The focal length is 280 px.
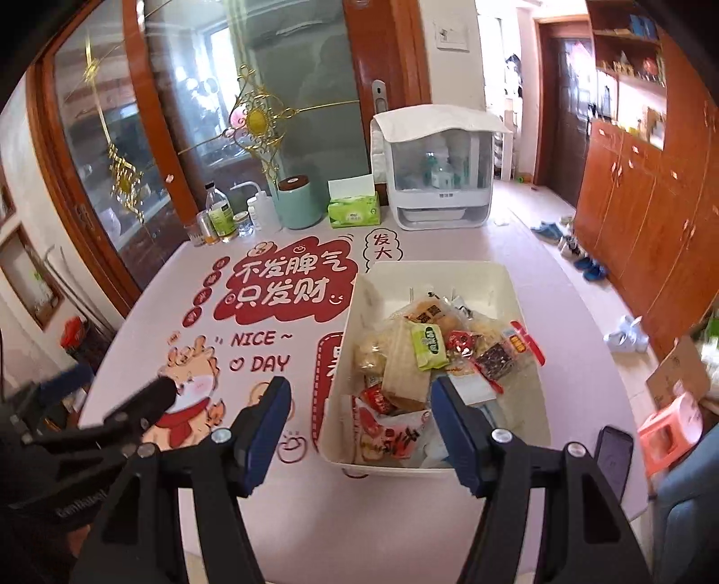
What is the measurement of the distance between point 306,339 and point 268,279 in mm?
220

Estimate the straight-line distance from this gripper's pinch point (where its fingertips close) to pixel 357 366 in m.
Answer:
0.254

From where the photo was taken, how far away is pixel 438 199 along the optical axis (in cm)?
58.0

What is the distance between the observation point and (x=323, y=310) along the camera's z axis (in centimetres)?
51.5

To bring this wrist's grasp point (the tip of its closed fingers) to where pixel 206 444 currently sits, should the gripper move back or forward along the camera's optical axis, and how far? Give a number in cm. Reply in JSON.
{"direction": "back", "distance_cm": 5.7}

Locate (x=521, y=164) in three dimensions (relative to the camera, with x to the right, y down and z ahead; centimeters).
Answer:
(198.0, -176.9, 260.0)

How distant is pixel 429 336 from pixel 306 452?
0.228 metres

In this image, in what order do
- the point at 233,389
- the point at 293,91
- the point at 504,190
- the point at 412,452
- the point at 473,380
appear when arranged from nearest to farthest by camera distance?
1. the point at 412,452
2. the point at 473,380
3. the point at 233,389
4. the point at 293,91
5. the point at 504,190

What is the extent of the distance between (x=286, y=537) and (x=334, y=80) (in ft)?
3.129

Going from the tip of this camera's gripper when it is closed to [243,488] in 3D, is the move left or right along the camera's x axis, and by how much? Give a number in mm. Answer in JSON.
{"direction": "left", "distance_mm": 36}

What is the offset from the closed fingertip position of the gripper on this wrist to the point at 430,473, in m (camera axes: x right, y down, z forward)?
(0.067, 0.123, 0.097)

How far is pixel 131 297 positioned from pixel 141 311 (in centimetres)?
82.0

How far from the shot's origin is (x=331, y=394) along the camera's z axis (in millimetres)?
294

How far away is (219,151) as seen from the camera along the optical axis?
675 millimetres

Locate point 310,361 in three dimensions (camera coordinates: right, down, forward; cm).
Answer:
(-8.2, 8.6, 43.9)

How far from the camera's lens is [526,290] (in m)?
0.476

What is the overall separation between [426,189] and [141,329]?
80.7cm

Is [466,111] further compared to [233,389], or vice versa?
[466,111]

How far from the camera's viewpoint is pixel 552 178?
238.7 cm

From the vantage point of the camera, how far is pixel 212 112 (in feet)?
1.894

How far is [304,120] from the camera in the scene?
2.082 ft

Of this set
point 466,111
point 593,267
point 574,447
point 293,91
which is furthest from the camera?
point 593,267

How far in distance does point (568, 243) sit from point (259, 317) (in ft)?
7.040

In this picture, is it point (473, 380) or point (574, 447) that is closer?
point (574, 447)

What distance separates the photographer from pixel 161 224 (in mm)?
1512

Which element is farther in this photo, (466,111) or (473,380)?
(466,111)

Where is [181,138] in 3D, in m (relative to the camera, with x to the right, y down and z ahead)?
(-0.580, -0.552, 0.620)
